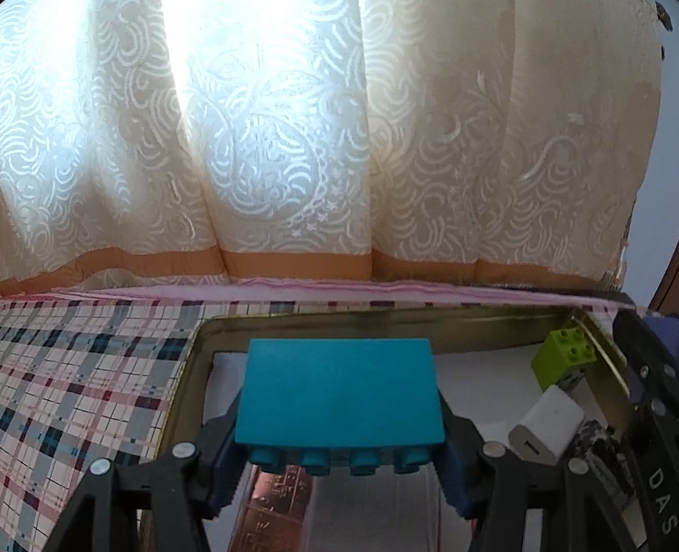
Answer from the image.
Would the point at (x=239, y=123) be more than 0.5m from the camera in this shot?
no

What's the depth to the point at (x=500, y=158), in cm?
21.7cm

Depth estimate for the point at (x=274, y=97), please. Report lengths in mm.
184mm

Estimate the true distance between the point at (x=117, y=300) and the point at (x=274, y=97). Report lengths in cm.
24.7cm

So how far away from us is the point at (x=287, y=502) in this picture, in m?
0.109m

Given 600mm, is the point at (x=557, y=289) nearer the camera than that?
yes

